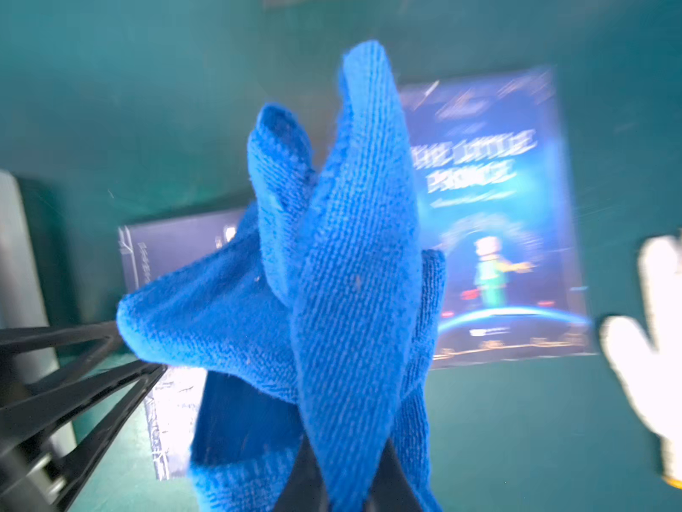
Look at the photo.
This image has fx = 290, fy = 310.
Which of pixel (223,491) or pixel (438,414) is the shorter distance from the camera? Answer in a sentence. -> Of pixel (223,491) and pixel (438,414), the shallower in depth is pixel (223,491).
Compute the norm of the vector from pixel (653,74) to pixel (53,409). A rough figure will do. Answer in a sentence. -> The estimated distance from pixel (53,409) to pixel (653,74) is 50 centimeters.
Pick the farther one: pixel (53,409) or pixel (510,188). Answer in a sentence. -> Measured from the camera, the farther of pixel (53,409) and pixel (510,188) is pixel (510,188).
